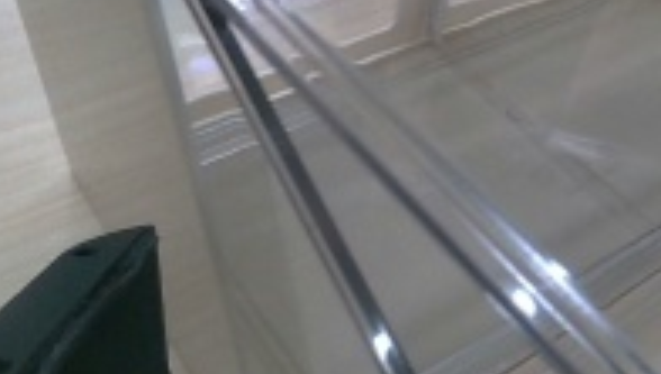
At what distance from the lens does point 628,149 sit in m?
0.24

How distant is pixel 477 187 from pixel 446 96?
0.04 metres

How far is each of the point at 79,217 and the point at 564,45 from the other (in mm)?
186

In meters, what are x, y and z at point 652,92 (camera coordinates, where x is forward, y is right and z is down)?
(0.263, 0.117, -0.034)

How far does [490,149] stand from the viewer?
9.36 inches

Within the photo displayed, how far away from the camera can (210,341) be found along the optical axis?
0.14 metres

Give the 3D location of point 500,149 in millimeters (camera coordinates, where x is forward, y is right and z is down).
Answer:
(238, 56, -12)

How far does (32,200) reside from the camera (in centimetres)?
21.7

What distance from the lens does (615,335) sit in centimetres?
19.1

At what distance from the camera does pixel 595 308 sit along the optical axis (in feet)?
0.65

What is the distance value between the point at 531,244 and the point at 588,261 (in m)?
0.02

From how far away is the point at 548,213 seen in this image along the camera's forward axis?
219mm

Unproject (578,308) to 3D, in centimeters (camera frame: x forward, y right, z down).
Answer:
(19.6, 6.8, 3.3)

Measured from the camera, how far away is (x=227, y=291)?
12.1cm

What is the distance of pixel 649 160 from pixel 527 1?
9.4 cm

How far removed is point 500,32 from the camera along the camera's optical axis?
11.15 inches
